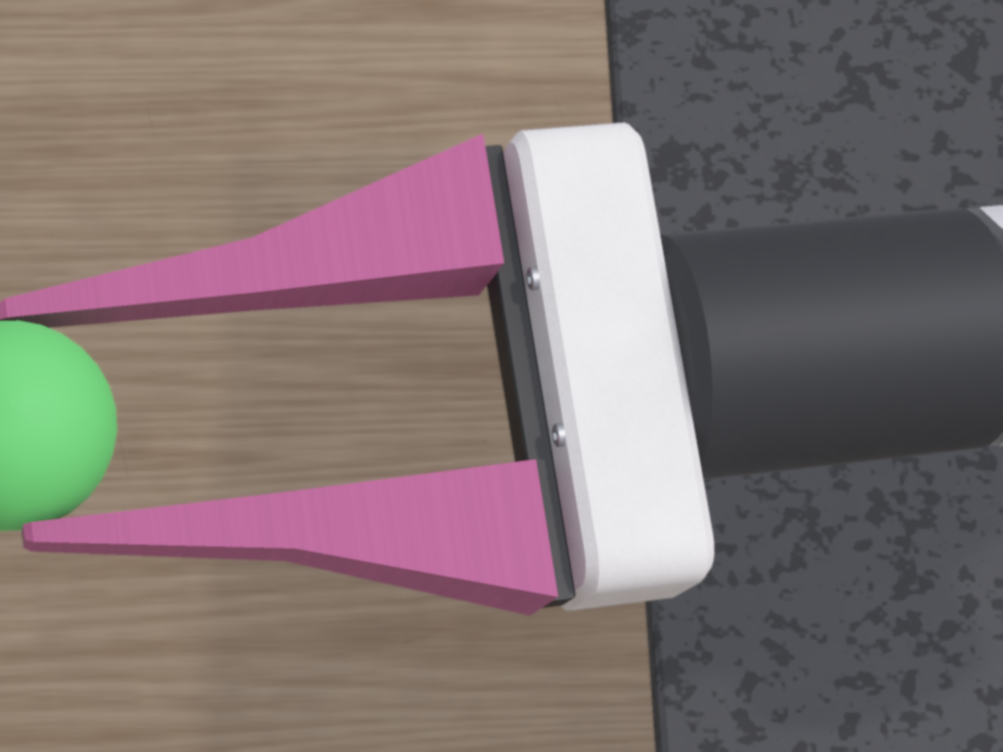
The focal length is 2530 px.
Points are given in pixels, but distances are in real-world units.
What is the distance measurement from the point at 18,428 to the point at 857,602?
1.244 feet

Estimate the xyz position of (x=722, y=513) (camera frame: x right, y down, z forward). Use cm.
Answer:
(7.2, 4.5, 82.6)

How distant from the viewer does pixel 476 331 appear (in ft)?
5.42

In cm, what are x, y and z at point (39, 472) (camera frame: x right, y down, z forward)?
(-9.1, 1.9, 49.8)

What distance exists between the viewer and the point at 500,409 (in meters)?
1.61

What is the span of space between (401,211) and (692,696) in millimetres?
296

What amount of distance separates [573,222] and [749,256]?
0.04 metres

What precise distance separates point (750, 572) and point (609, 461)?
11.80 inches

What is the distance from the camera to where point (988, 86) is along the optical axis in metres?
0.94

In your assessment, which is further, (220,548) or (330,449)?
(330,449)

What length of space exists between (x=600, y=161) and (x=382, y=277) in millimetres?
53

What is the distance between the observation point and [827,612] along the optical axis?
2.635 feet

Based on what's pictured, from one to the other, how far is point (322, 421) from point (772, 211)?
0.74 metres

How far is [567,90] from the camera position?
1780mm

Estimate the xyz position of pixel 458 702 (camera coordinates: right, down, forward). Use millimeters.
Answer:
(-25, 192, 1487)

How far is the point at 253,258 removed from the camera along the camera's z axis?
0.53 m

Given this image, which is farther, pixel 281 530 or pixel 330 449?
pixel 330 449

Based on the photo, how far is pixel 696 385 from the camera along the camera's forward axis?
1.728 ft

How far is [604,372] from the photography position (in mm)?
526

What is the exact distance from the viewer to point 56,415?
498 millimetres
